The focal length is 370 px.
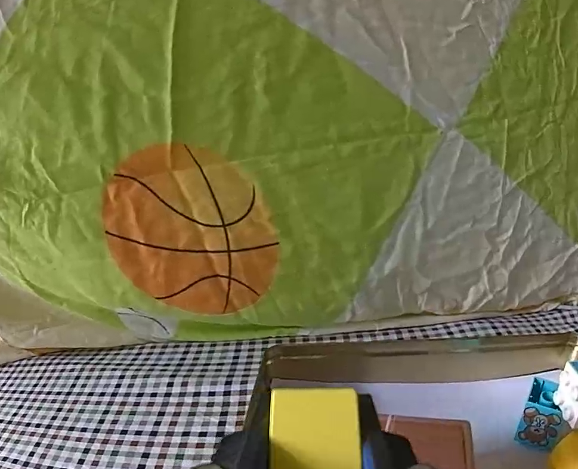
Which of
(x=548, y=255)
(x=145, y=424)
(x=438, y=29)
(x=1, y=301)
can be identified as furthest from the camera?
(x=548, y=255)

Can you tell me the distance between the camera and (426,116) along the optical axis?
30.8 cm

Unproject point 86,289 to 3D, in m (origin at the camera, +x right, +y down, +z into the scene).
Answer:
(-0.197, 0.043, 0.313)

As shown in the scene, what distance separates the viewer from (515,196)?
335 millimetres

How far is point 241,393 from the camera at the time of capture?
28.6 centimetres

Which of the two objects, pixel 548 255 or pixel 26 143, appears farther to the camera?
pixel 548 255

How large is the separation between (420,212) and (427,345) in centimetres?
12.7

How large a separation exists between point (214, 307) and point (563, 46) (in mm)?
494

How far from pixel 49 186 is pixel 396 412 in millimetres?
352

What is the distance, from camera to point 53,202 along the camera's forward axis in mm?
283

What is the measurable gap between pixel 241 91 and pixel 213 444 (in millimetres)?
276

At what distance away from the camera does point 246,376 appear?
12.04 inches

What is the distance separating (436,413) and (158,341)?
0.291m

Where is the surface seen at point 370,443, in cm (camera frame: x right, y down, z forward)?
(2.0, 5.2, 7.9)

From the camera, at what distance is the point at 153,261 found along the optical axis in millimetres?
308

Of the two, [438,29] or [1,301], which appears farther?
[1,301]

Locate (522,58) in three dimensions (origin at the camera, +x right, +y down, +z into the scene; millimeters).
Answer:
(238, -206, 302)

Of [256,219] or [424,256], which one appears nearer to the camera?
[256,219]

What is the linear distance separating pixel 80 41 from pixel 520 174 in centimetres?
44.3

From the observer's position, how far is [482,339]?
10.30 inches

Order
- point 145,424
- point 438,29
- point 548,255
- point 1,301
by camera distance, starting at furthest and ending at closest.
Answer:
point 548,255
point 1,301
point 438,29
point 145,424

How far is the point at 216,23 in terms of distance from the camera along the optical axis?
0.883 feet

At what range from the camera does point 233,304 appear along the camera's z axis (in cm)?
33.0
